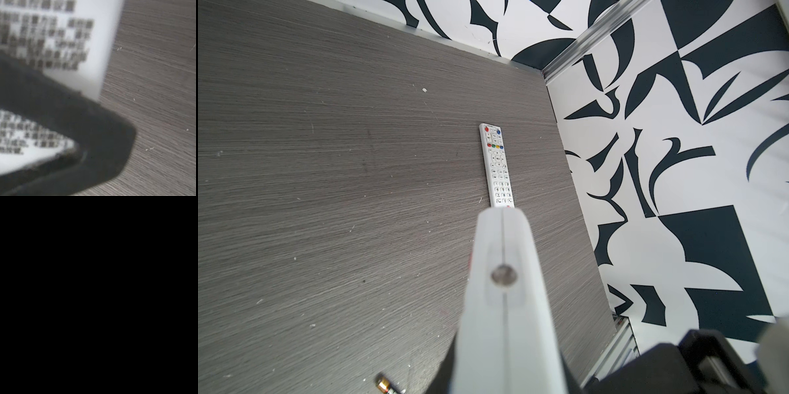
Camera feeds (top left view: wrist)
<question>Find the distance between the remote control at pixel (34, 16) and the camera.
(a) 6.1 centimeters
(b) 0.7 centimeters
(c) 3.0 centimeters
(d) 1.4 centimeters</question>
<answer>(a) 6.1 centimeters</answer>
<question>Find the distance between pixel (116, 158) and the camera.
(a) 5.4 centimeters
(b) 7.8 centimeters</question>
<answer>(b) 7.8 centimeters</answer>
<question>Find the distance between pixel (177, 169) and the camera.
(a) 215.2 centimeters
(b) 33.5 centimeters
(c) 62.3 centimeters
(d) 115.8 centimeters</question>
<answer>(b) 33.5 centimeters</answer>
<question>Find the distance between pixel (165, 99) and the camera.
(a) 26.2 centimeters
(b) 52.9 centimeters
(c) 37.2 centimeters
(d) 18.4 centimeters</question>
<answer>(c) 37.2 centimeters</answer>
